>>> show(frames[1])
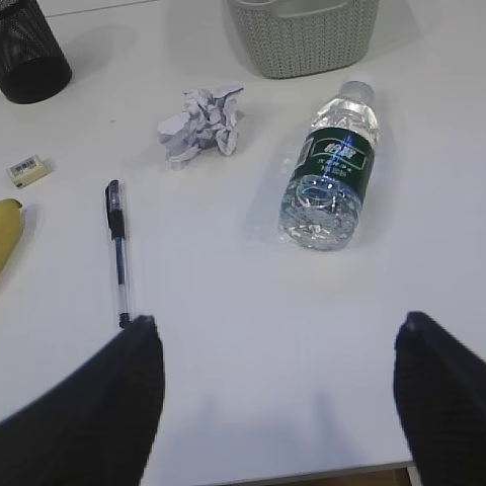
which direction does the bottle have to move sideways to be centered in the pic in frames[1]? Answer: Left.
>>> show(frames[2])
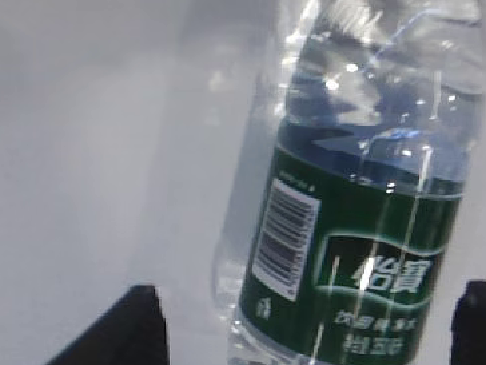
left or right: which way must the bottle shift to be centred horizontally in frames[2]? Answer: Left.
